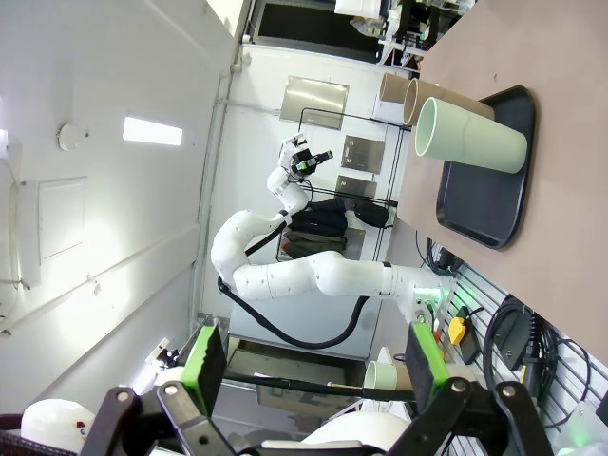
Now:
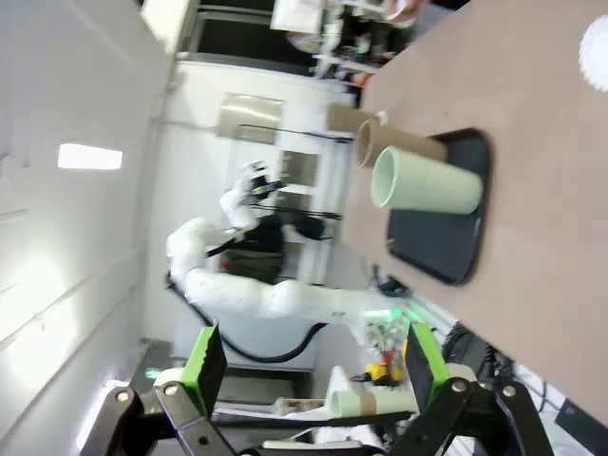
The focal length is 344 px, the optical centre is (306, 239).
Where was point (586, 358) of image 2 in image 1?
out of view
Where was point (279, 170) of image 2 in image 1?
[344, 156]
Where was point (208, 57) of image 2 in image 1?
[272, 41]
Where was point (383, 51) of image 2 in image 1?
hidden
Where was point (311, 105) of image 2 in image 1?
[376, 91]
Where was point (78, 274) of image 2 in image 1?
[137, 242]
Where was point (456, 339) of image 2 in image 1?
[503, 317]
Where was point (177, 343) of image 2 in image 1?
[232, 321]
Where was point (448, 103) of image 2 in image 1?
[497, 66]
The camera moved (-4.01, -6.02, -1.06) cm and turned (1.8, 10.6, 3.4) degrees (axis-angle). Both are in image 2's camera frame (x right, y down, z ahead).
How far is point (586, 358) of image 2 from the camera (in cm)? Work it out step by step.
Match in image 1: out of view, so can't triangulate
Depth by eye ≈ 26.4 cm
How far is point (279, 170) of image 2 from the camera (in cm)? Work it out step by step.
Match in image 1: (344, 156)
Lens distortion: small
With the camera's turn undone = (344, 156) rotated by (-1.8, -10.6, -3.4) degrees = (276, 167)
Shift in x = 276 - 279 = -3 px, too small to triangulate
Depth by eye ≈ 445.6 cm
